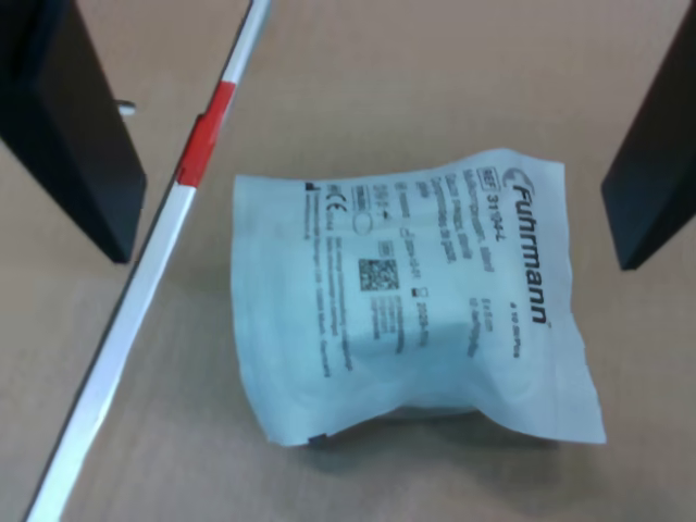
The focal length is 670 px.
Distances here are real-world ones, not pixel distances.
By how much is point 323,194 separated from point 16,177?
0.374 ft

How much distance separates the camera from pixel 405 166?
207 millimetres

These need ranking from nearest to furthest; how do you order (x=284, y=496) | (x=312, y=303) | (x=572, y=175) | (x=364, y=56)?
(x=312, y=303), (x=284, y=496), (x=572, y=175), (x=364, y=56)

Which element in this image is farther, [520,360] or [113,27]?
[113,27]

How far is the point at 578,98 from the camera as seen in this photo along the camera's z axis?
0.699 feet

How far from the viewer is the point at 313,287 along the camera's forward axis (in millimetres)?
143

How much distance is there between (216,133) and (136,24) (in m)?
0.059

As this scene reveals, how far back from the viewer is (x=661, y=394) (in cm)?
17.0

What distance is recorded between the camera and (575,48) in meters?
0.222

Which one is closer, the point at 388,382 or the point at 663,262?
the point at 388,382

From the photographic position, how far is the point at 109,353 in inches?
7.35

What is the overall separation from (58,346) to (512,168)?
5.17 inches

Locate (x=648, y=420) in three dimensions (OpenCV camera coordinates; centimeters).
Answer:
(7.3, 4.0, 16.7)

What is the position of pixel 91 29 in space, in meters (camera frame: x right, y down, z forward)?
(-0.092, -0.082, 0.241)

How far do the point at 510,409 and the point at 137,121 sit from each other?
15.1 centimetres

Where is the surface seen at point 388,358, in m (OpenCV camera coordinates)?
(0.008, 0.021, 0.142)

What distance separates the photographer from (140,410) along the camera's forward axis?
0.179 m

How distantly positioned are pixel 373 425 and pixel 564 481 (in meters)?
0.048

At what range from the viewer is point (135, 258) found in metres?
0.199

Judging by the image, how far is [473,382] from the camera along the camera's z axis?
0.478 feet

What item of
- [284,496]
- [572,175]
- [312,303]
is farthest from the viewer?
[572,175]

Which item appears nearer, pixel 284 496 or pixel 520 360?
pixel 520 360
